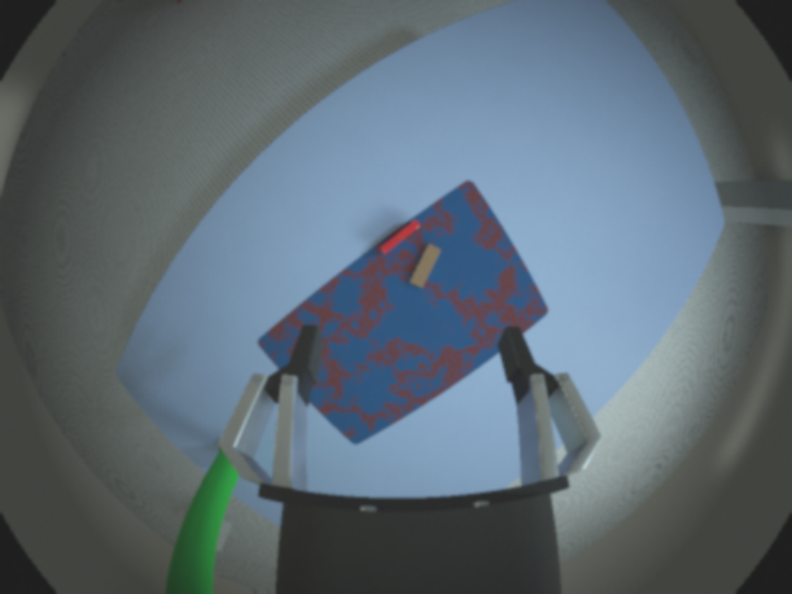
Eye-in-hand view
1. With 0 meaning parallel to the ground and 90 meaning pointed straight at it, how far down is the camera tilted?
78 deg
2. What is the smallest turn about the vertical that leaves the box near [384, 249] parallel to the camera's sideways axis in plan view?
39 deg
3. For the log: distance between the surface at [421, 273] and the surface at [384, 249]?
0.074m
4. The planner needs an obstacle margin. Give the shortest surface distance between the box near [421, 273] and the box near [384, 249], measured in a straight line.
0.032m
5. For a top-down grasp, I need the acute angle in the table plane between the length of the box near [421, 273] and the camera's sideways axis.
64 deg
